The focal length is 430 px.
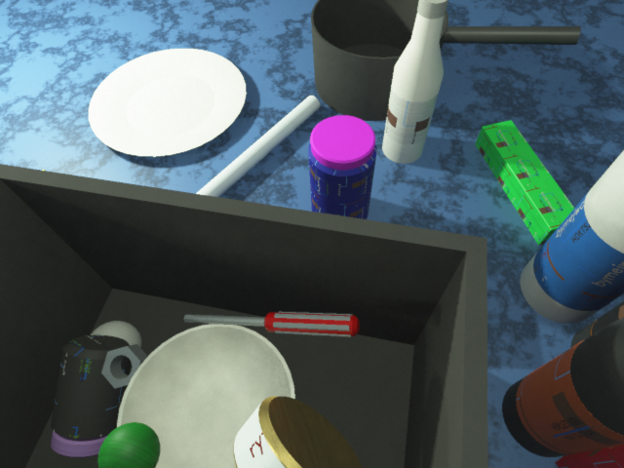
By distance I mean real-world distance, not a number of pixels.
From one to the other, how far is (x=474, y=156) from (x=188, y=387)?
0.497 metres

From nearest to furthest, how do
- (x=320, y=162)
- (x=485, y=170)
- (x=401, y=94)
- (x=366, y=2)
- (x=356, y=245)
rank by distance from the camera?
1. (x=356, y=245)
2. (x=320, y=162)
3. (x=401, y=94)
4. (x=485, y=170)
5. (x=366, y=2)

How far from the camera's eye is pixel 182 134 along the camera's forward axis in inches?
26.34

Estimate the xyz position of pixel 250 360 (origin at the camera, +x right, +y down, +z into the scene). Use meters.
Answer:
(-0.055, 0.112, 0.383)

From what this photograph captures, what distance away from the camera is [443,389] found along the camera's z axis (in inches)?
12.08

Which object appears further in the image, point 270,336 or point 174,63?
point 174,63

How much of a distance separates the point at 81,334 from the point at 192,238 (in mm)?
227

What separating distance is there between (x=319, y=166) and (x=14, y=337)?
0.336m

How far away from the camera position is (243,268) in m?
0.405

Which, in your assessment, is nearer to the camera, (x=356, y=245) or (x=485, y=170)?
(x=356, y=245)

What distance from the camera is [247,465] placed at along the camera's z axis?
0.810 ft

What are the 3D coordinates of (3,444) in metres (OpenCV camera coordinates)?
(-0.288, 0.196, 0.401)

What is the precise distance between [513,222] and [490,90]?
261 mm

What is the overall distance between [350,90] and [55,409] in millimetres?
532

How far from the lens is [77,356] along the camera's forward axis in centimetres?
38.0

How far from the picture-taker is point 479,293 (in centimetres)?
28.5

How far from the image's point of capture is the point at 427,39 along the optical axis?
18.74 inches

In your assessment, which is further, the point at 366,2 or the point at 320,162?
the point at 366,2

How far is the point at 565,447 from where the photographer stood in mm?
371

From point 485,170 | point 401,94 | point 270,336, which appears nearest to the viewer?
point 270,336

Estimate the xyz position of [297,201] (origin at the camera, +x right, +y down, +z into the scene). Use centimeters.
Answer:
(-2.0, -4.6, 60.1)

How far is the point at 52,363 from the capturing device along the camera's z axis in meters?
0.449

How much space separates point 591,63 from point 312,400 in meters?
0.720
